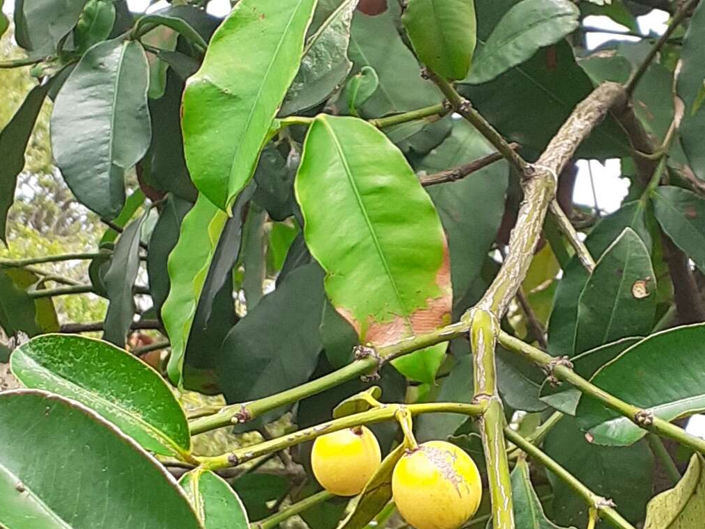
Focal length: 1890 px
### Can you estimate how far the pair of yellow fruit at <413, 478> is from the point at <53, 460>?
[A] 5.7 in [B] 2.7 in [C] 11.9 in [D] 1.3 in
A

### What depth would a depth sensor at the camera report for the pair of yellow fruit?
[A] 23.5 in [B] 12.2 in
A

### For this image, determine the depth of the point at <53, 460>.
[A] 19.3 in [B] 4.8 in [C] 9.6 in [D] 2.4 in
A

### How far from the camera would you say the point at <109, 494> is?
[A] 37.5 in [B] 73.6 in [C] 19.1 in [D] 9.7 in
C

